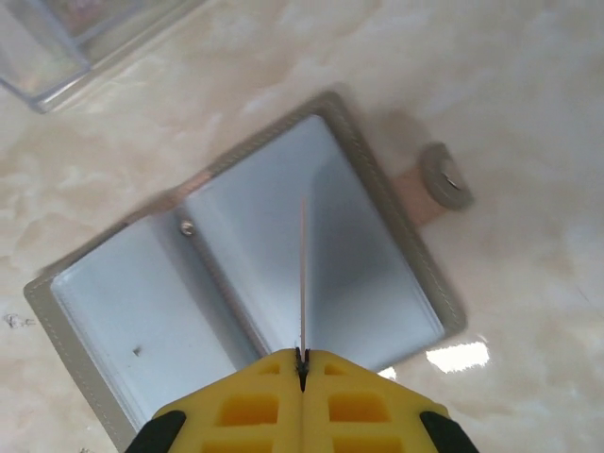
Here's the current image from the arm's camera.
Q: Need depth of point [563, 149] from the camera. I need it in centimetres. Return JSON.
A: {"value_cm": 13.2}
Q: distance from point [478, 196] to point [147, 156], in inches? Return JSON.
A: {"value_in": 5.2}
